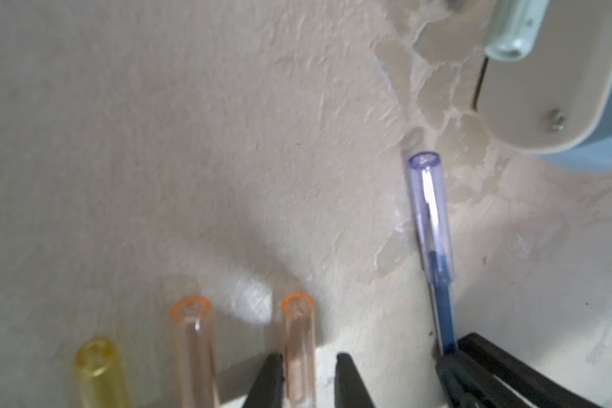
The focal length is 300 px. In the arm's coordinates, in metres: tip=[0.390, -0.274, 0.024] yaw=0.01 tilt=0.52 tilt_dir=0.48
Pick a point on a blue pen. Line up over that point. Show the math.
Blue pen: at (427, 184)
Where the gripper would land: (306, 360)
Error right in the image ≈ 0.045 m
Error up in the image ≈ 0.052 m
Image right, in the arm's axes = (cos(yaw), sin(yaw)) = (cos(0.01), sin(0.01)) = (1.000, 0.010)
Image up, in the arm's axes = (-sin(yaw), cos(yaw)) = (-0.010, 1.000)
Move = error right × image right + error up × image up = 0.045 × (1.000, 0.010) + 0.052 × (-0.010, 1.000) = (0.044, 0.052) m
New position = tip + move = (0.390, -0.274) + (0.044, 0.052) = (0.434, -0.222) m
Length of the move = √(0.044² + 0.052²) = 0.068 m
Lined up to begin with (within 0.02 m)? 0.068 ≥ 0.02, so no
